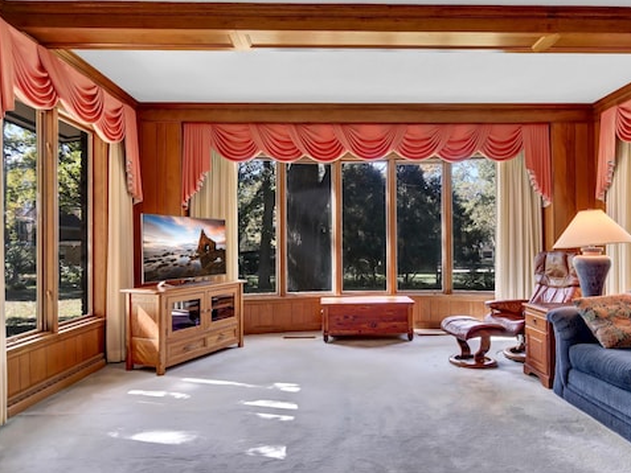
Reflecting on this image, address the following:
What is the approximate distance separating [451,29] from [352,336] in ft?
12.0

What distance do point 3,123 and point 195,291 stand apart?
80.5 inches

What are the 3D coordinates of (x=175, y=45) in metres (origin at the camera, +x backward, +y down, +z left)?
(-3.51, -1.42, 1.04)

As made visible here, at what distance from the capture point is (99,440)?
2721 mm

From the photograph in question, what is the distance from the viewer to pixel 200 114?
5408 millimetres

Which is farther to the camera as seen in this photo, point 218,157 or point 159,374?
point 218,157

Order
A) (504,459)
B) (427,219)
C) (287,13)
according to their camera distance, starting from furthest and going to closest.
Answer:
(427,219), (287,13), (504,459)

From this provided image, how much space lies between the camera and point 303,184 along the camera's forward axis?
20.0 feet

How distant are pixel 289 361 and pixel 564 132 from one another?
13.7 ft

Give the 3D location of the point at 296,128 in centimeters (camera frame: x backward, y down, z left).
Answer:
(-542, -127, 21)

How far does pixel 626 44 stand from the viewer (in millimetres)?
3324

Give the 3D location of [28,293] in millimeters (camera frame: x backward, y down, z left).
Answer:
(-3739, 462, 2272)

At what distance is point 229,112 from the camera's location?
5419 mm

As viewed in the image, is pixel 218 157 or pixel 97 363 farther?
pixel 218 157

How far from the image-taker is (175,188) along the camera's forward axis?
17.5 ft

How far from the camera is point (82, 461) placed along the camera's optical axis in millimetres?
2447

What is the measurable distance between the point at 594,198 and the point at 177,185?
4.88 metres

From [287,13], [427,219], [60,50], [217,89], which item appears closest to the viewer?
[287,13]

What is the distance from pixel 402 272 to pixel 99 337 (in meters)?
3.66

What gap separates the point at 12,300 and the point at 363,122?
3870 millimetres

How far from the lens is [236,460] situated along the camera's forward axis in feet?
7.86

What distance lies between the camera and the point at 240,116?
214 inches
